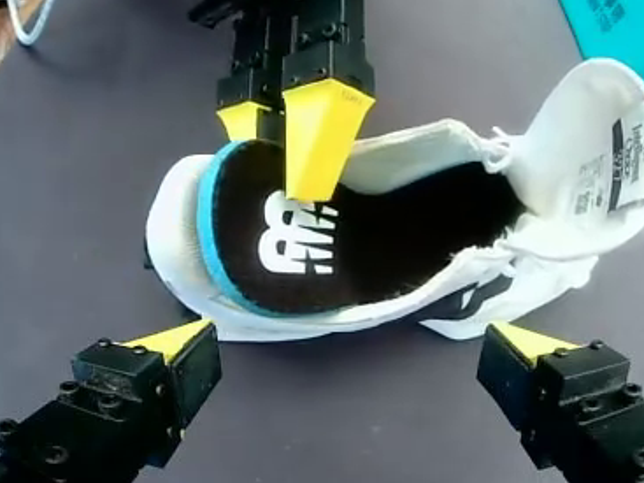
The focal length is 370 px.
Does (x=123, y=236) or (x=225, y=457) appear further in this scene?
(x=123, y=236)

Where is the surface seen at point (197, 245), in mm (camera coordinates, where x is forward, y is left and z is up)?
(108, 38, -2)

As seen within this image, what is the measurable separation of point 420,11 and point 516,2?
0.162 meters

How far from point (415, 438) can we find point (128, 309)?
195 mm

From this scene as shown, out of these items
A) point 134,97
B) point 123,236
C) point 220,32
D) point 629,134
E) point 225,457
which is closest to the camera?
point 629,134

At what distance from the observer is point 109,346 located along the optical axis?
0.252 feet

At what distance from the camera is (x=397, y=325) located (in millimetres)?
227

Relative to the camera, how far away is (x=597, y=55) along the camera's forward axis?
0.303 m

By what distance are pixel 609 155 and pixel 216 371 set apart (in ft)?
0.524

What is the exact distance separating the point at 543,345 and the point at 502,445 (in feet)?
0.630

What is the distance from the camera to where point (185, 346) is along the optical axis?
0.092 meters

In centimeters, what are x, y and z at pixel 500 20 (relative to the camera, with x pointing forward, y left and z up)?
(32.0, -19.8, 24.2)

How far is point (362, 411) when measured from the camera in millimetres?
211

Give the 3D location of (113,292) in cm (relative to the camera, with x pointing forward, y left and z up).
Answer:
(20.7, 13.3, -3.6)

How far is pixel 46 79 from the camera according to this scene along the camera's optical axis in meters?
0.233

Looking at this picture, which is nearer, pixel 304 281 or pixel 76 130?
pixel 304 281

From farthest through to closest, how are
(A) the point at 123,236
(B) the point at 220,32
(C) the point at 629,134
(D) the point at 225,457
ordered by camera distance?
(B) the point at 220,32 > (A) the point at 123,236 > (D) the point at 225,457 > (C) the point at 629,134

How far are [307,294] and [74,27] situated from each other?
339 mm

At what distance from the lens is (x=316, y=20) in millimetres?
112

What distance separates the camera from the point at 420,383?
219 millimetres

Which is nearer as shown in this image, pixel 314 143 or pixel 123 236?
pixel 314 143

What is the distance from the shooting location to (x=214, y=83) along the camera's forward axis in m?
0.252

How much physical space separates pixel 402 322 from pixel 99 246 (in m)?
0.203
